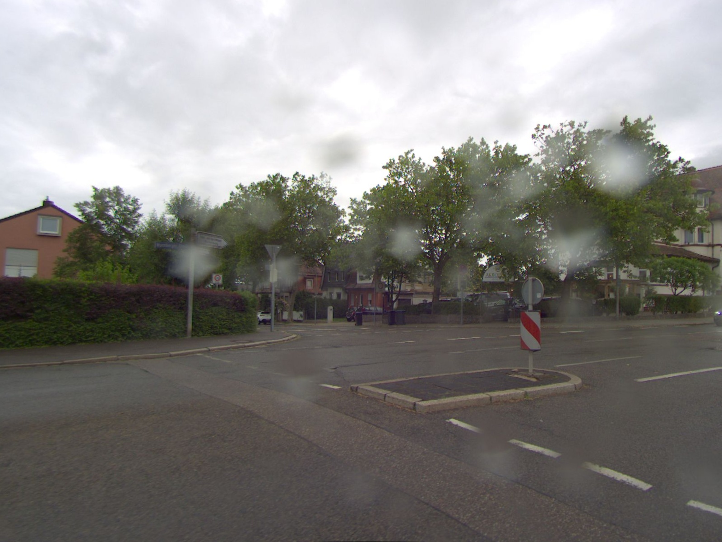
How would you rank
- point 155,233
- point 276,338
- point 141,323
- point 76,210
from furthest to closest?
1. point 76,210
2. point 155,233
3. point 276,338
4. point 141,323

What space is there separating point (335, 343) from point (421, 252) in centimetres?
1855

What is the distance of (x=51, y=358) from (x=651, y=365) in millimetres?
14679

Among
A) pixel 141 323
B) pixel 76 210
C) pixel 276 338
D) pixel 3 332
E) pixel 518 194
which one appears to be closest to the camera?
pixel 3 332

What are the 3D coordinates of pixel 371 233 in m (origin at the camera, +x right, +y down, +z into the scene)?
(0.72, -2.39, 29.23)

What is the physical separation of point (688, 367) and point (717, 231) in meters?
42.0

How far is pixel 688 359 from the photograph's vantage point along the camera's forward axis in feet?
30.3

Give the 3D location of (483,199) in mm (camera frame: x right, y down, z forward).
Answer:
(7900, -4439, 28525)

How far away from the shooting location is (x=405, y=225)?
3019 cm

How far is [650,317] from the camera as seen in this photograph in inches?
1041

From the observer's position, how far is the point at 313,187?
4893 centimetres

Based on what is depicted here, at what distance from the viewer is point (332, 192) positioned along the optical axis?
50617 mm

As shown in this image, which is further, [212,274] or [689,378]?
[212,274]

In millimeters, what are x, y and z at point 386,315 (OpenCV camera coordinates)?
(2143, 3609, 37418)

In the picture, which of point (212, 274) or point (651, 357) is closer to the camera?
point (651, 357)

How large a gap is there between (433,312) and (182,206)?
751 inches

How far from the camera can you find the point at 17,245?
3515 cm

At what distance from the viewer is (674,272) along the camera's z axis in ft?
98.9

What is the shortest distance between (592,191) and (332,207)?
28.8 m

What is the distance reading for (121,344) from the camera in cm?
1308

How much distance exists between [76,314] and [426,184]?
75.4 feet

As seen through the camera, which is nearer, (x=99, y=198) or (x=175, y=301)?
(x=175, y=301)

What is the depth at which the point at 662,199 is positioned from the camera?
24512 millimetres
